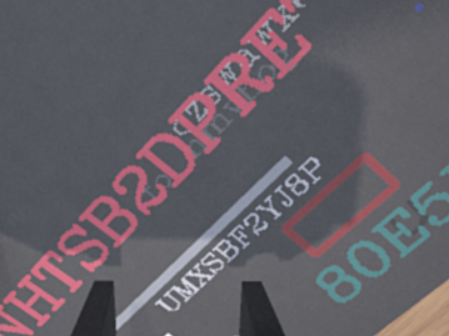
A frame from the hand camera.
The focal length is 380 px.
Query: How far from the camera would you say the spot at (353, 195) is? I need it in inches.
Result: ~5.7in
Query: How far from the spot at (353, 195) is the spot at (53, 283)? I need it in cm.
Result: ~11.6cm
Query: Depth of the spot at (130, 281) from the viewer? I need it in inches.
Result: ~5.9in
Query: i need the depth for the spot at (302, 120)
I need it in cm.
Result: ~13.1cm
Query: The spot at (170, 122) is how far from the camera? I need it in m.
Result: ~0.126m
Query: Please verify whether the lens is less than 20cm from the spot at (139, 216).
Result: yes
